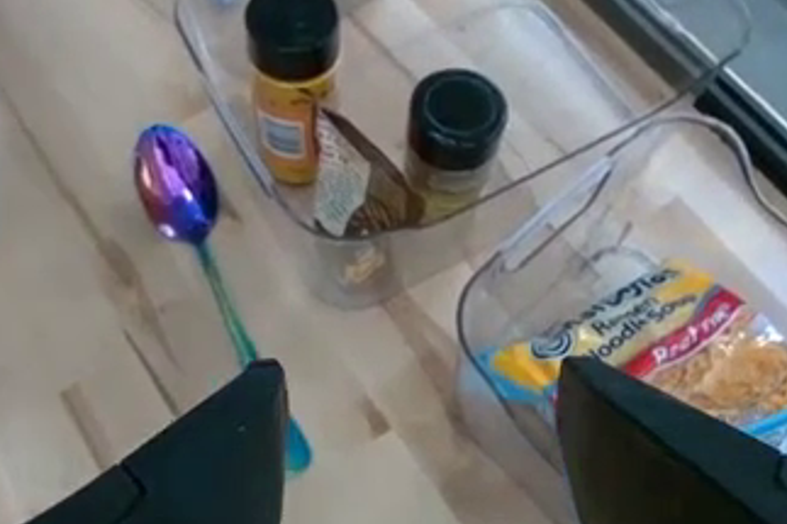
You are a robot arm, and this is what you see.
The z-distance from the camera to the purple spoon @ (181, 188) is 42.9 cm.
With respect to the gripper tips, the lateral displacement of the purple spoon @ (181, 188) is 11.0 cm to the left.
